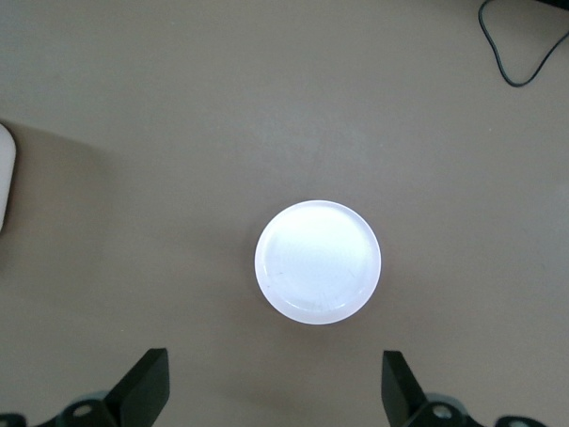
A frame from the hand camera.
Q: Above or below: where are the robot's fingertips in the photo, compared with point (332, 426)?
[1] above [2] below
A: 1
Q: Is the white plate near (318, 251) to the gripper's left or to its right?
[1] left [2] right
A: 2
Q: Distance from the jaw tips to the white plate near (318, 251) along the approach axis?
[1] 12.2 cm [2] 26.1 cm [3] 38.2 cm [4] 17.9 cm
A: 3
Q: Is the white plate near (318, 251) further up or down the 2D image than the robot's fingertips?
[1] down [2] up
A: 2
